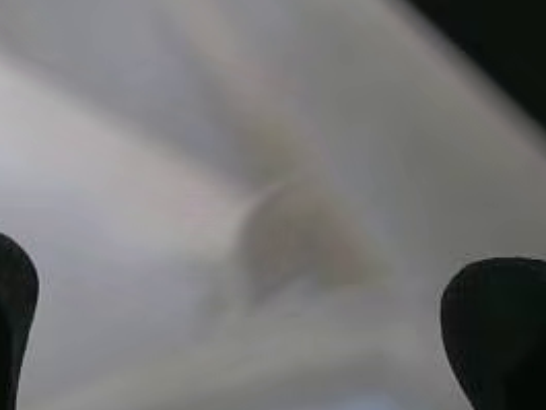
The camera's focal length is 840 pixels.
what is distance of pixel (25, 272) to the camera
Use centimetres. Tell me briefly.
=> Approximately 10 cm.
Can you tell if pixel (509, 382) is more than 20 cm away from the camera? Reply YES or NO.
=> NO
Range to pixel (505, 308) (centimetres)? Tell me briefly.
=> 9 cm or so.
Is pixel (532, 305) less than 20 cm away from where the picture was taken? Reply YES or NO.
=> YES
